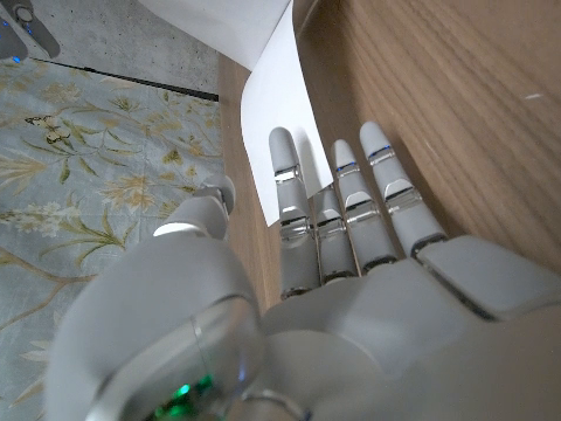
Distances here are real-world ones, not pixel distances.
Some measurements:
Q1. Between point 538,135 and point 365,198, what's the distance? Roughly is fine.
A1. I'd say 8 centimeters.

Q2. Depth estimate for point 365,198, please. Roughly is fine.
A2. Looks like 12 centimeters.

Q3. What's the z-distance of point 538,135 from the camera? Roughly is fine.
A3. Its depth is about 11 centimeters.

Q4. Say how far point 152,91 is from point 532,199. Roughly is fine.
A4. Roughly 89 centimeters.

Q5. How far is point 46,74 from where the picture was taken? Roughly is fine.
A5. I'd say 70 centimeters.

